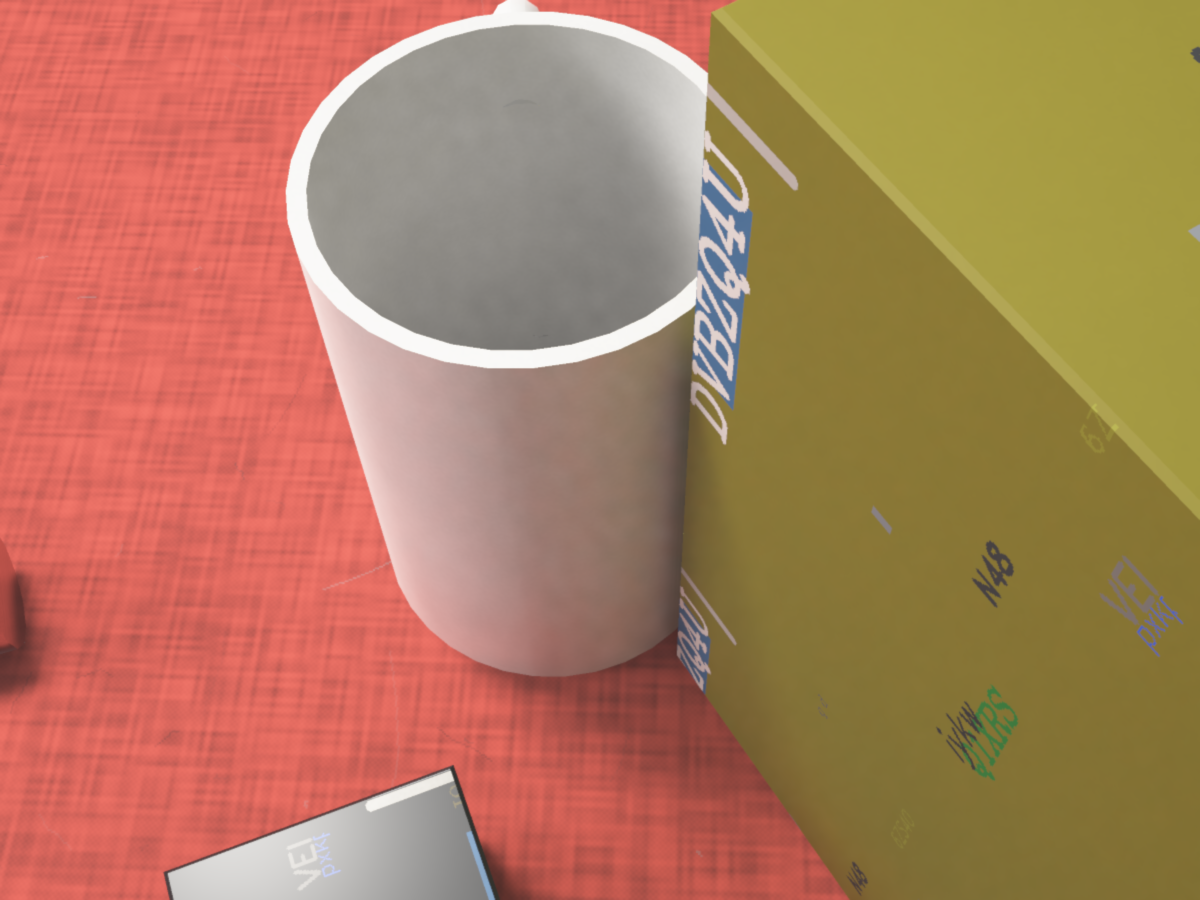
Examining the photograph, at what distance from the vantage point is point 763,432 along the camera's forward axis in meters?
0.201

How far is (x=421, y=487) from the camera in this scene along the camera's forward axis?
0.245 meters

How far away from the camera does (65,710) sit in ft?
0.974

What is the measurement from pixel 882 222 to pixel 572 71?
116 mm

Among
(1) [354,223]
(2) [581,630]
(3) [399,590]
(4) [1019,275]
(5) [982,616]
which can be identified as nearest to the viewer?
(4) [1019,275]

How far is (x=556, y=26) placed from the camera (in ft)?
0.795

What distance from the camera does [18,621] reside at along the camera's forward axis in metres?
0.302

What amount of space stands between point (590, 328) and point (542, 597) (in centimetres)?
6.8

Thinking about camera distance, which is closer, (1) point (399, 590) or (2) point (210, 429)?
(1) point (399, 590)

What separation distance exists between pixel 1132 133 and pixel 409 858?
0.159 m

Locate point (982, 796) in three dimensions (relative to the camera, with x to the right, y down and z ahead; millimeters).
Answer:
(50, 45, 194)

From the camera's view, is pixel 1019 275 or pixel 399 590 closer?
pixel 1019 275

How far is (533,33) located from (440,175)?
0.034 m

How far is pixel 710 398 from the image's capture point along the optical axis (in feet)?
0.699

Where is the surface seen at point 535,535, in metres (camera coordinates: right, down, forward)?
(-0.011, 0.014, 0.248)

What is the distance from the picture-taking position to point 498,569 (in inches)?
10.25

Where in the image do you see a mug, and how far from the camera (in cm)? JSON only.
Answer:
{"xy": [516, 248], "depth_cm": 29.0}

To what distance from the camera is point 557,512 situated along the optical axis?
242 mm
